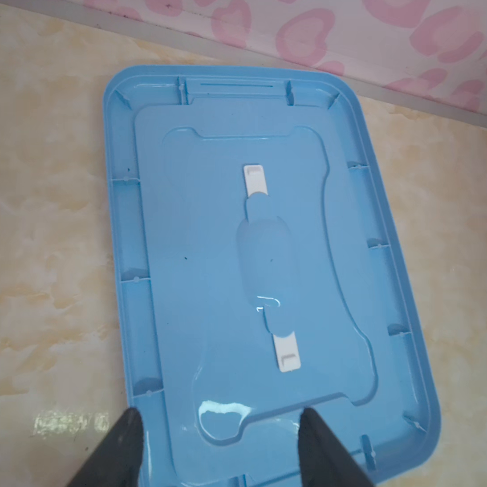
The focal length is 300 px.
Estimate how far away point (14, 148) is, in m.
0.23
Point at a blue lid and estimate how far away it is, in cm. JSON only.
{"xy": [263, 283], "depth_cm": 24.8}
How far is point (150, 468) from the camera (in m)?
0.20
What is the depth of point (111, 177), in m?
0.23
